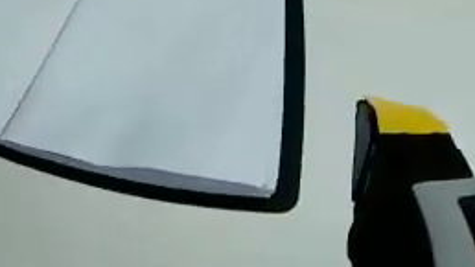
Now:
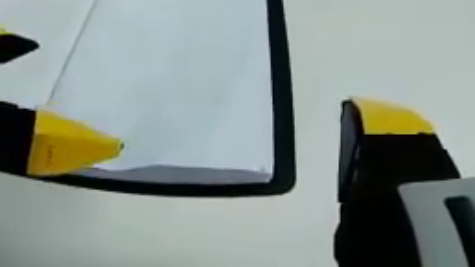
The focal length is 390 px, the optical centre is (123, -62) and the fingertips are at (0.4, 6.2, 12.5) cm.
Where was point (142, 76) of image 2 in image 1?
[144, 56]
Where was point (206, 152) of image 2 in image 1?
[206, 158]
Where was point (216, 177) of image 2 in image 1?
[214, 187]
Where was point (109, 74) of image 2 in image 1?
[108, 49]
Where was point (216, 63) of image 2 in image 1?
[225, 51]
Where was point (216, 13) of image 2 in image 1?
out of view
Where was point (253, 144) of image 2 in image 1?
[255, 157]
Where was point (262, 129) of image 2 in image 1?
[267, 137]
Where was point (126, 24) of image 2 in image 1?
out of view
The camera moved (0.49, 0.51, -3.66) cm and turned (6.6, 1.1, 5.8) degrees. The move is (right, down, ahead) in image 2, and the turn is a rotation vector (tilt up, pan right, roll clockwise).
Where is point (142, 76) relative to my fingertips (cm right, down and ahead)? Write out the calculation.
Match in image 1: (144, 56)
Lens distortion: too large to triangulate
Estimated depth ≈ 31.5 cm
Right of the camera ≈ 1.6 cm
Down from the camera ≈ 11.6 cm
From the fingertips = (right, down, depth) - fingertips = (1.6, 11.6, 31.5) - (0.4, 6.2, 12.5) = (1.2, 5.4, 19.0) cm
Would the fingertips close on that exact spot? no
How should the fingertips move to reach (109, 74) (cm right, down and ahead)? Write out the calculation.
Match in image 1: (108, 49)
Lens distortion: too large to triangulate
Estimated depth ≈ 32.7 cm
Right of the camera ≈ -1.2 cm
Down from the camera ≈ 11.9 cm
From the fingertips = (right, down, depth) - fingertips = (-1.2, 11.9, 32.7) - (0.4, 6.2, 12.5) = (-1.6, 5.7, 20.2) cm
Would the fingertips close on that exact spot? no
